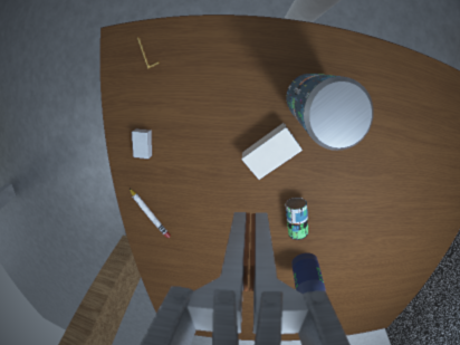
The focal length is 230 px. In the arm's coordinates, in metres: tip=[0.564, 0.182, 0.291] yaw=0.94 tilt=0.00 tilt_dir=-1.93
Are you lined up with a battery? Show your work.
Battery: pixel (297, 218)
Spot straight below the gripper: (253, 125)
Error right in the picture ≈ 0.069 m
Error up in the picture ≈ -0.128 m
Picture right, in the arm's axes = (cos(yaw), sin(yaw)) = (cos(0.94), sin(0.94)) = (0.590, 0.808)
Picture up, in the arm's axes = (-sin(yaw), cos(yaw)) = (-0.808, 0.590)
Move = error right · picture right + error up · picture up = 0.069 · (0.590, 0.808) + (-0.128) · (-0.808, 0.590) = (0.144, -0.020) m
Target = tip + move = (0.564, 0.182) + (0.144, -0.020) = (0.708, 0.162) m
Length of the move = √(0.144² + (-0.020)²) = 0.145 m
Lined up (within 0.02 m)? 0.145 ≥ 0.02, so no
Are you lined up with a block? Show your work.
Block: pixel (270, 151)
Spot straight below the gripper: (253, 125)
Error right in the picture ≈ 0.023 m
Error up in the picture ≈ -0.026 m
Picture right, in the arm's axes = (cos(yaw), sin(yaw)) = (cos(0.94), sin(0.94)) = (0.590, 0.808)
Picture up, in the arm's axes = (-sin(yaw), cos(yaw)) = (-0.808, 0.590)
Move = error right · picture right + error up · picture up = 0.023 · (0.590, 0.808) + (-0.026) · (-0.808, 0.590) = (0.035, 0.003) m
Target = tip + move = (0.564, 0.182) + (0.035, 0.003) = (0.599, 0.185) m
Length of the move = √(0.035² + 0.003²) = 0.035 m
Lined up (within 0.02 m)? 0.035 ≥ 0.02, so no
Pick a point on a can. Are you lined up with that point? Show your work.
Can: pixel (331, 109)
Spot straight below the gripper: (253, 125)
Error right in the picture ≈ 0.064 m
Error up in the picture ≈ 0.047 m
Picture right, in the arm's axes = (cos(yaw), sin(yaw)) = (cos(0.94), sin(0.94)) = (0.590, 0.808)
Picture up, in the arm's axes = (-sin(yaw), cos(yaw)) = (-0.808, 0.590)
Move = error right · picture right + error up · picture up = 0.064 · (0.590, 0.808) + 0.047 · (-0.808, 0.590) = (0.000, 0.079) m
Target = tip + move = (0.564, 0.182) + (0.000, 0.079) = (0.564, 0.261) m
Length of the move = √(0.000² + 0.079²) = 0.079 m
Lined up (within 0.02 m)? 0.079 ≥ 0.02, so no
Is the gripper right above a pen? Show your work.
Pen: pixel (150, 213)
Spot straight below the gripper: (253, 125)
Error right in the picture ≈ -0.175 m
Error up in the picture ≈ -0.152 m
Picture right, in the arm's axes = (cos(yaw), sin(yaw)) = (cos(0.94), sin(0.94)) = (0.590, 0.808)
Picture up, in the arm's axes = (-sin(yaw), cos(yaw)) = (-0.808, 0.590)
Move = error right · picture right + error up · picture up = -0.175 · (0.590, 0.808) + (-0.152) · (-0.808, 0.590) = (0.020, -0.231) m
Target = tip + move = (0.564, 0.182) + (0.020, -0.231) = (0.584, -0.049) m
Length of the move = √(0.020² + (-0.231)²) = 0.232 m
Lined up (within 0.02 m)? 0.232 ≥ 0.02, so no
